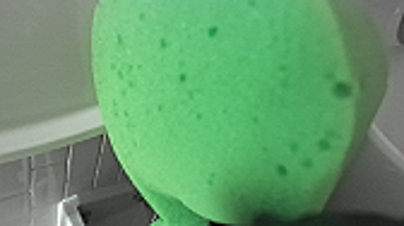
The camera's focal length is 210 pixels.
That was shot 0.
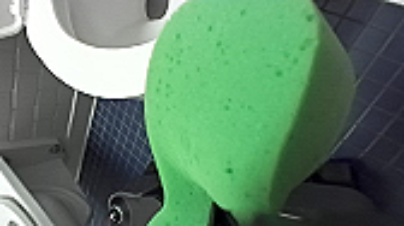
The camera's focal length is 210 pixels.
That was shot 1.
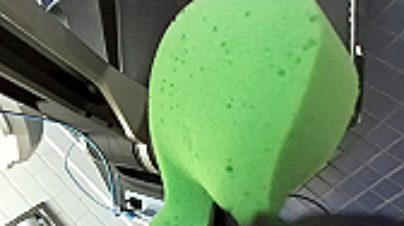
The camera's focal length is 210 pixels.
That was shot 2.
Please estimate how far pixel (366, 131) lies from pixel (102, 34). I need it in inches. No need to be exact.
24 inches
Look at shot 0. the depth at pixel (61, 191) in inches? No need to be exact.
24 inches
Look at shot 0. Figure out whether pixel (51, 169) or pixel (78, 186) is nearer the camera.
pixel (51, 169)
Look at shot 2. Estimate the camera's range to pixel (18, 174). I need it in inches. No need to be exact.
43 inches
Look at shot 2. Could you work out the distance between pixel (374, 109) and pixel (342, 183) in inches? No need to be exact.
8 inches
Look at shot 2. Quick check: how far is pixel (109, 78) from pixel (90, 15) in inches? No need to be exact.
10 inches
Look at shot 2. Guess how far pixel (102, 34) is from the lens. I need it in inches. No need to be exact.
17 inches
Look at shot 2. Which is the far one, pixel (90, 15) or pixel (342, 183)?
pixel (342, 183)
